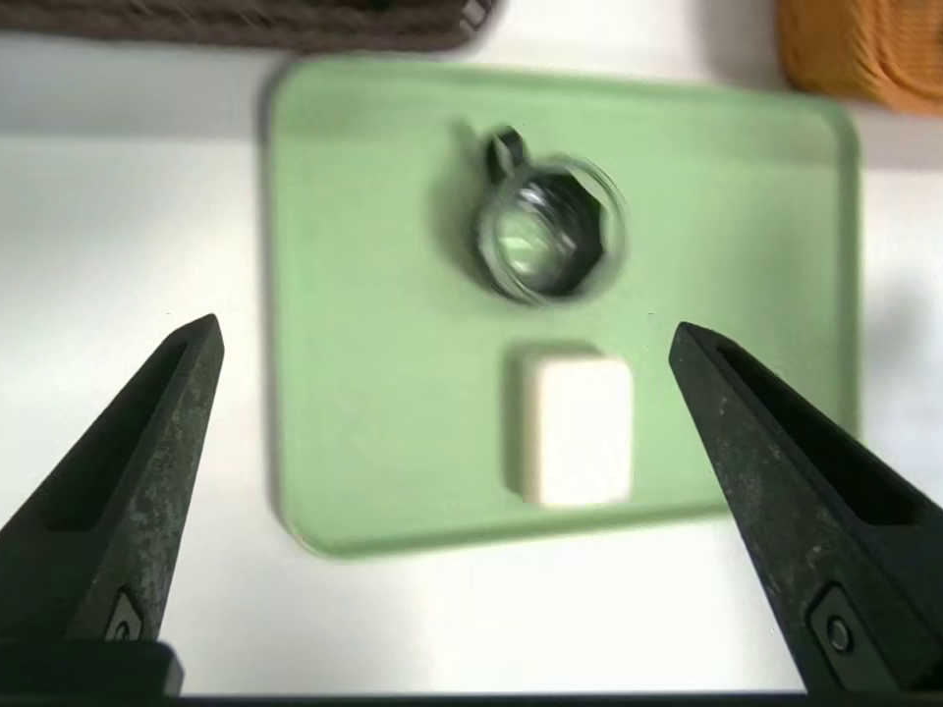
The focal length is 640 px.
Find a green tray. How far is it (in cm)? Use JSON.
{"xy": [731, 163], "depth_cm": 40.6}
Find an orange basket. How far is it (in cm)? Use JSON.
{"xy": [870, 50], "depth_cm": 32.9}
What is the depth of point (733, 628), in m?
0.415
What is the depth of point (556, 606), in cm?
38.4
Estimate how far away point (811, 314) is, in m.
0.423
